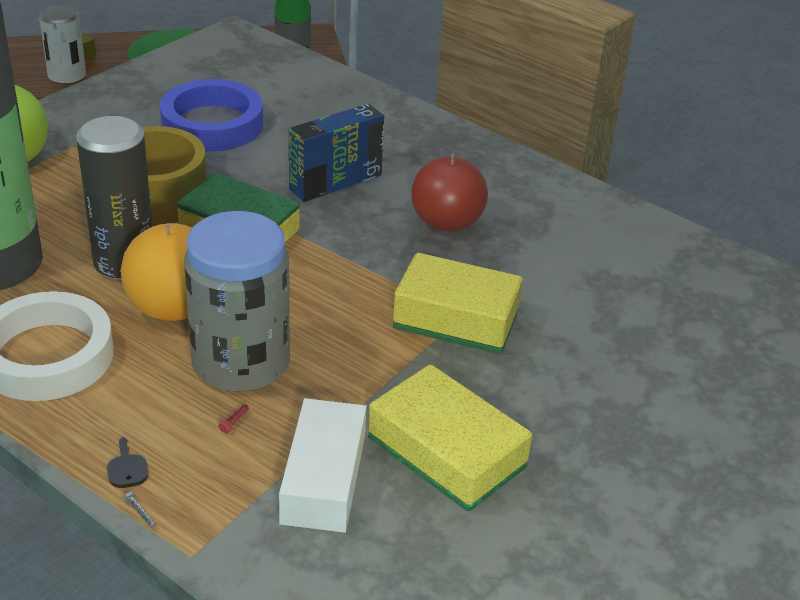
how far away is the can seen at 114,188 from the camera in this shot
Use a full sentence. Answer: The camera is separated from the can seen at 114,188 by 0.984 metres.
From the jar seen at 238,300, how far is the can seen at 114,188? Use a full sentence. Answer: The distance separating the jar seen at 238,300 and the can seen at 114,188 is roughly 0.176 metres.
Length of the straight line joining the spot at pixel 621,161 and the sponge seen at 449,436? Use a full sentence. Answer: The spot at pixel 621,161 and the sponge seen at 449,436 are 1.727 metres apart.
what depth is the jar seen at 238,300 at
Use a full sentence. Answer: The estimated depth of the jar seen at 238,300 from the camera is 0.883 metres.
From this vantage point, how far off is the sponge seen at 449,436? Use a full sentence. Answer: The distance between the lens and the sponge seen at 449,436 is 0.870 metres.
For this image, determine the depth of the spot at pixel 478,180. Use a full sentence. Answer: From the viewpoint of this photo, the spot at pixel 478,180 is 1.096 metres away.
How far does the spot at pixel 750,152 lie from the point of view of this shot? Use a full sentence. Answer: Seen from the camera, the spot at pixel 750,152 lies at a depth of 2.555 metres.
Give the depth of the spot at pixel 235,267 relative to the camera. Use a full sentence. Answer: The spot at pixel 235,267 appears at a camera distance of 0.869 metres.
